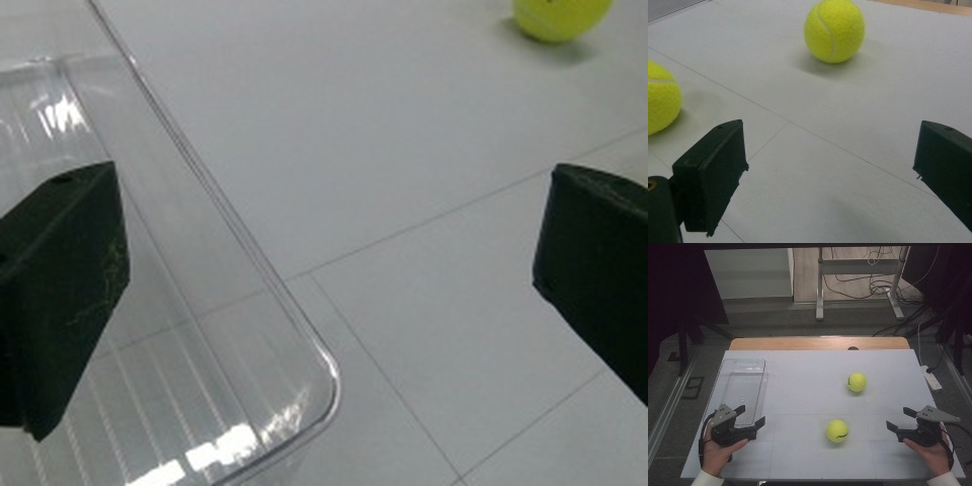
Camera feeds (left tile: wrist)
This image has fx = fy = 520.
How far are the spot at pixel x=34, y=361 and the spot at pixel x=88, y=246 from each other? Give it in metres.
0.022 m
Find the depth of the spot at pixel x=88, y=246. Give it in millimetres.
85 mm
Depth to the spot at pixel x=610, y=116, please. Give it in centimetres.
33.4 cm
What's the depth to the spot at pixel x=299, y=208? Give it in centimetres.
23.2 cm
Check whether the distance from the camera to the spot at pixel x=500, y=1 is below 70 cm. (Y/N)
Y
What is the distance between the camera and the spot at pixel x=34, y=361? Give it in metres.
0.070 m
